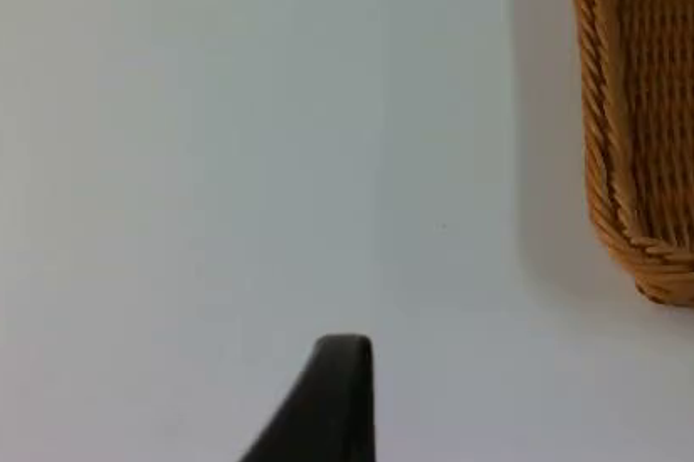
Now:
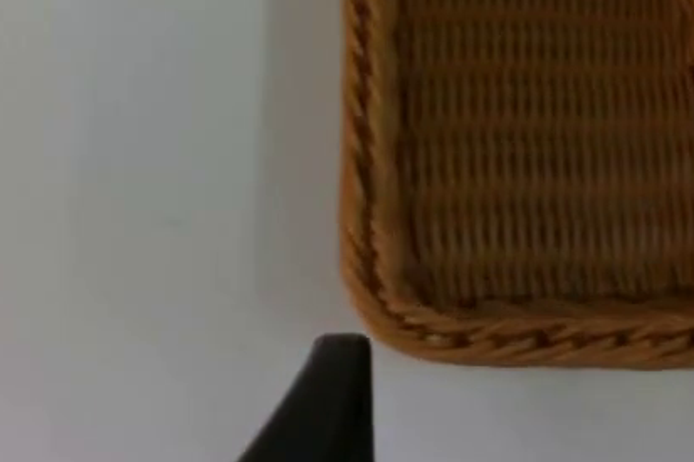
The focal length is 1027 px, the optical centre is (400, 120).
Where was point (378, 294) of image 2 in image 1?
[623, 232]
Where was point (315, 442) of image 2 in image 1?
on the gripper
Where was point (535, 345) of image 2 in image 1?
out of view
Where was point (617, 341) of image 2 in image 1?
out of view
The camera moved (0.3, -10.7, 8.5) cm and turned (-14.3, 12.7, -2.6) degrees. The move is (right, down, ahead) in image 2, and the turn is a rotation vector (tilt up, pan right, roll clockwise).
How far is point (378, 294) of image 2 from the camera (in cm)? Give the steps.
In image 1: (623, 232)
Lens distortion: small
Corrected for the turn = (623, 232) rotated by (14.3, -12.7, 2.6) degrees = (392, -22)
Parallax in y = -22 − 294 = -316 px
Pixels from centre = -22 − 120 = -142 px
Depth = (focal length × move down − pixels from centre × move ahead) / parallax = (1027 × (-10.7) − (-142) × 8.5) / (-316) = (-10988.9 − (-1207)) / (-316) = -9781.9 / (-316) = 31.0 cm
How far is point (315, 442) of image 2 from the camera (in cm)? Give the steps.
In image 1: it moves with the camera, so can't triangulate
Depth ≈ 12.3 cm
